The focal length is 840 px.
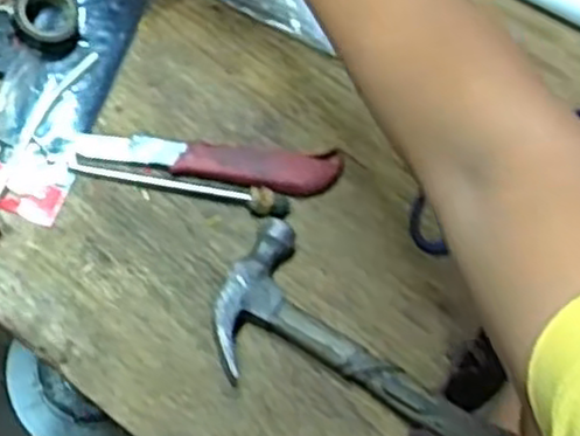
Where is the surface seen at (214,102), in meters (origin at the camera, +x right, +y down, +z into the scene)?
(-0.058, -0.088, 0.633)

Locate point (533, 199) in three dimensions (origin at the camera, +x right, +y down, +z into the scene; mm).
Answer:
(101, -8, 383)

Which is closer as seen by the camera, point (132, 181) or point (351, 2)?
point (351, 2)

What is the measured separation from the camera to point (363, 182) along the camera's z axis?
2.055ft

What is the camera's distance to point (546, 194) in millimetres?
380

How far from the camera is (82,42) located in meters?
0.621

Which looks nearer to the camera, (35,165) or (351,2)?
(351,2)

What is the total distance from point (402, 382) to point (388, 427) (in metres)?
0.031

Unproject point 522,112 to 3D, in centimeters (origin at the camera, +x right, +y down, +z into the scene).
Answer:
(9.9, -4.7, 39.6)

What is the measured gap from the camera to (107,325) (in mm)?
551

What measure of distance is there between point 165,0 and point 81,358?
0.293m

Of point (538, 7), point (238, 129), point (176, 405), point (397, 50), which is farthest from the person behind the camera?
point (538, 7)

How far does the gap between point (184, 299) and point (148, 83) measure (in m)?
0.171

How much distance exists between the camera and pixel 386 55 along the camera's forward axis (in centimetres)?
44.3

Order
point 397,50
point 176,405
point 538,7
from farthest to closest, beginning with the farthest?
point 538,7 → point 176,405 → point 397,50

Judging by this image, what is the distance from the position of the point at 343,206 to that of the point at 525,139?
23.7 cm

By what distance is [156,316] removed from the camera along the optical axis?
22.23 inches

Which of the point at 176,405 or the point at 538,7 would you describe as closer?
the point at 176,405

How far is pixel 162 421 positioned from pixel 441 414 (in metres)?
0.175

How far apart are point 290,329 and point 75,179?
0.603 ft

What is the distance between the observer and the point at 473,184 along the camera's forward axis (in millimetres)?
405

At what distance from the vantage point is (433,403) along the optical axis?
0.557 metres

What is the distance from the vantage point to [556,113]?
39.1cm
